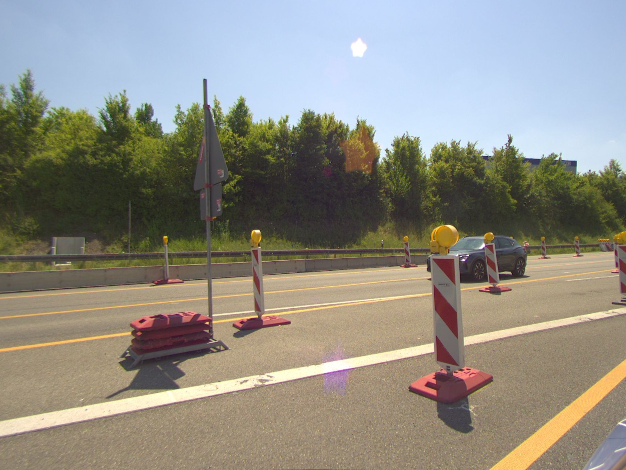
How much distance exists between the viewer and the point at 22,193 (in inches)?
946

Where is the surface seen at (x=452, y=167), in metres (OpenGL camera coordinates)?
(15.26, 7.04, -42.08)

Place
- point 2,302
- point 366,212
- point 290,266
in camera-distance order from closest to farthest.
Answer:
point 2,302 < point 290,266 < point 366,212

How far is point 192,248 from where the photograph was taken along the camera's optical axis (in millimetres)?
23057

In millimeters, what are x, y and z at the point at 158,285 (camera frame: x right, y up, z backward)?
(-4811, -1506, -12208)

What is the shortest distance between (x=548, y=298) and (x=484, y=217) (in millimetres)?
35368

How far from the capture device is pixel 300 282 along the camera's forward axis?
12.6 m

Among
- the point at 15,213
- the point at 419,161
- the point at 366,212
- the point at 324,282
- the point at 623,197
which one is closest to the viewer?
the point at 324,282

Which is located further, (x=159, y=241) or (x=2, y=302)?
(x=159, y=241)

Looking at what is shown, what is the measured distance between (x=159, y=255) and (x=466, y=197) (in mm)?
32558

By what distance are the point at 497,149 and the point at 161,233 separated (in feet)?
142

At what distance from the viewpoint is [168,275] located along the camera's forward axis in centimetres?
1364

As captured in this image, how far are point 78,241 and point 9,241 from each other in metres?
3.13

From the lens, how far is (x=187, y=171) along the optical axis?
91.1 ft

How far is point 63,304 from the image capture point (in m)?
8.92

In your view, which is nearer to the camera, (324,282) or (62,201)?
(324,282)

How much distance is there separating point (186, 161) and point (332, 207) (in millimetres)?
12499

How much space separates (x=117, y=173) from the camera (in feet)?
83.2

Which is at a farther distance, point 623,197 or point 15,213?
point 623,197

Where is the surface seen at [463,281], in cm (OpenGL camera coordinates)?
(474, -142, -1217)

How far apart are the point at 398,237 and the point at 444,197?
13.0m

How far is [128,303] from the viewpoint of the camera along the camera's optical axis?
8.70 meters

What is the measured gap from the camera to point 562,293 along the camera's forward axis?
975 cm
